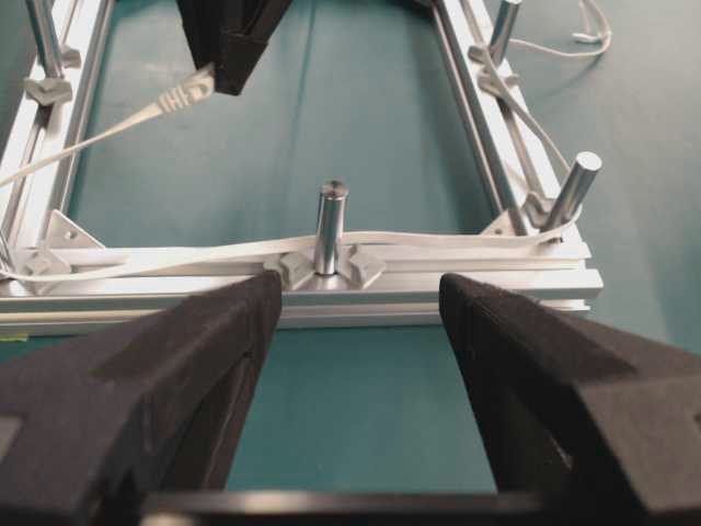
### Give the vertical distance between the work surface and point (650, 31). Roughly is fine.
0 millimeters

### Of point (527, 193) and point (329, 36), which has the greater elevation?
point (527, 193)

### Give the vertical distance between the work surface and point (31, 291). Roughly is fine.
28 millimeters

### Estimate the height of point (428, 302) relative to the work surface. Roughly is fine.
16 millimeters

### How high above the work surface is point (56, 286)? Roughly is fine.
27 millimeters

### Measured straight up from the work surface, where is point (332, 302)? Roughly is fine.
19 millimeters

